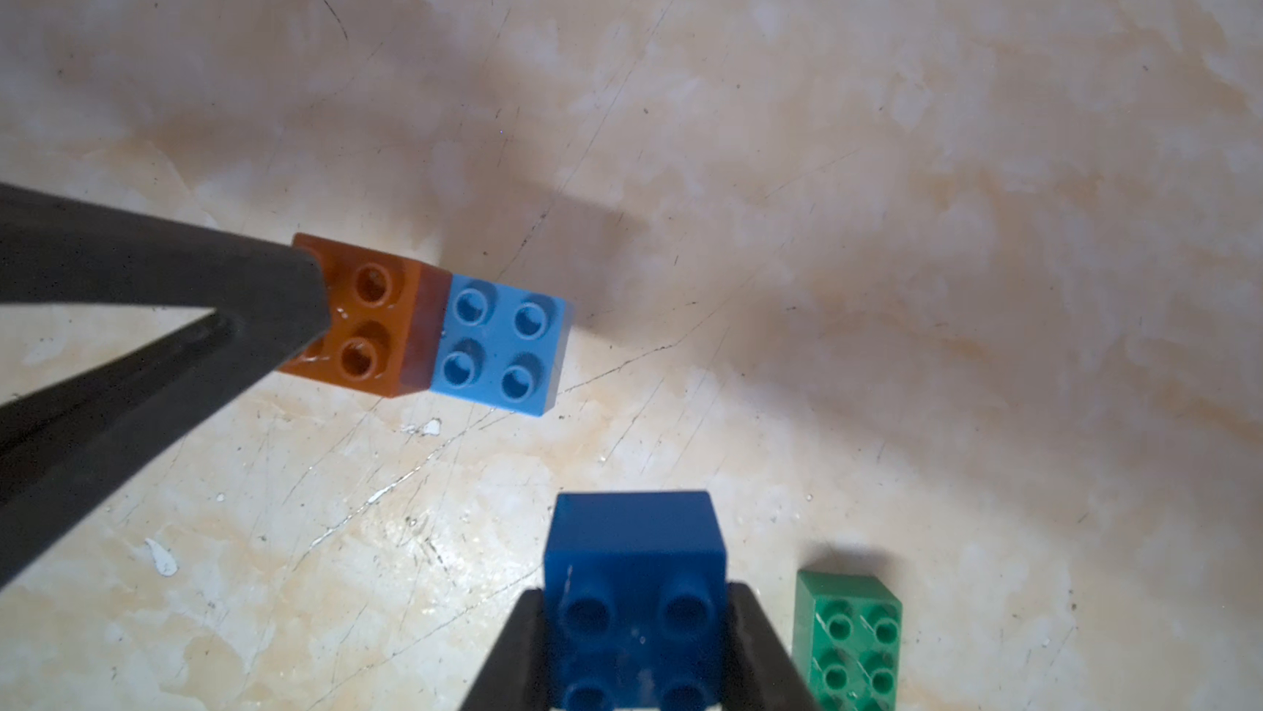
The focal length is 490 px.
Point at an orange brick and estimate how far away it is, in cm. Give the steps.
Position in the image: (388, 292)
Endpoints: (344, 387), (375, 251)
Apparent size = √((375 − 344)² + (387 − 251)²) = 139 px
Actual size ≈ 3.1 cm
Depth = focal length × actual size / apparent size = 490 × 3.1 / 139 = 10.9 cm
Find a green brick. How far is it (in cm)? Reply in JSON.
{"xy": [847, 616], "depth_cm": 17.4}
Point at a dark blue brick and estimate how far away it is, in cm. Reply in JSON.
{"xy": [633, 558], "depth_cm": 8.5}
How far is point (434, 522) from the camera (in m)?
0.195
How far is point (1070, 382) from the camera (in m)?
0.195
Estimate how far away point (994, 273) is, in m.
0.195
